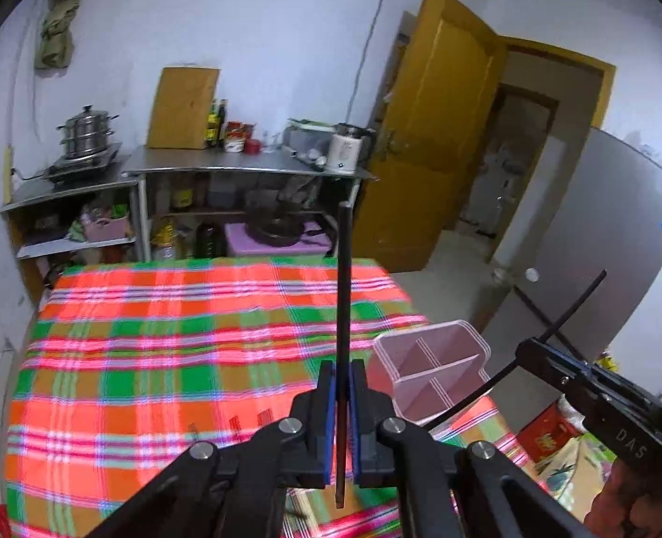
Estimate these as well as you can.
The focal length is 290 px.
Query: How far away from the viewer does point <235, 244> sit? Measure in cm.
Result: 133.2
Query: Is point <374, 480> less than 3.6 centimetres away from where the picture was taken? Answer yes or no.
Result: No.
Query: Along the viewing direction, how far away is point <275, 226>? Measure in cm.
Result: 141.7
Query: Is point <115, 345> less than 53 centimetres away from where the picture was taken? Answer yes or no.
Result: Yes.
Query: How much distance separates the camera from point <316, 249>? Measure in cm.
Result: 146.6
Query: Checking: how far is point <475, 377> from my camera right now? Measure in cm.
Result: 31.6
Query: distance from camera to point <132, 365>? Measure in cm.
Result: 30.7
